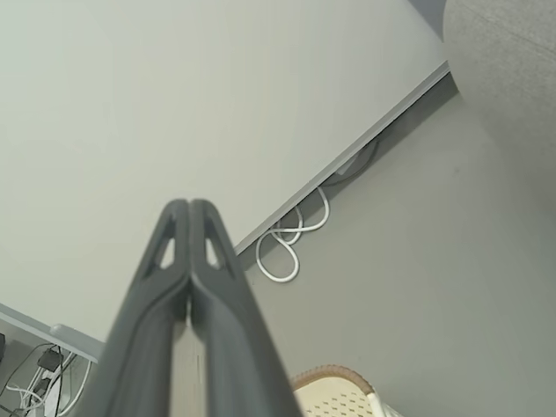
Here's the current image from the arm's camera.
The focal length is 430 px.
**Question:** I need to know which is nearer the camera, pixel (x=407, y=367) or pixel (x=292, y=193).
**Answer:** pixel (x=407, y=367)

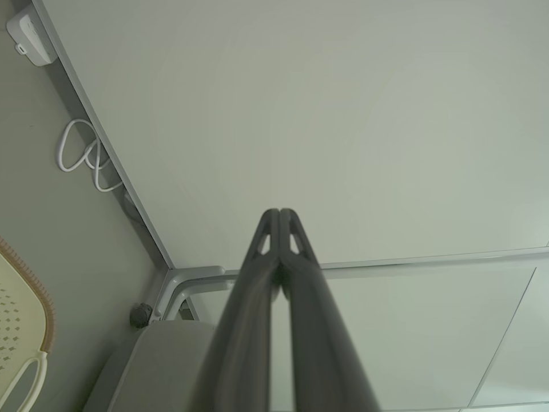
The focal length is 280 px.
**Question:** I need to know which is nearer the camera, pixel (x=287, y=171) or pixel (x=170, y=286).
**Answer:** pixel (x=287, y=171)

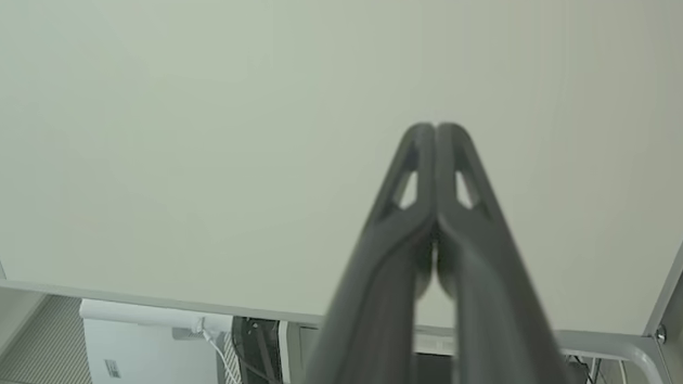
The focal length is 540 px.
**Question:** I need to know which is nearer the camera, pixel (x=271, y=131) or pixel (x=120, y=291).
**Answer:** pixel (x=271, y=131)

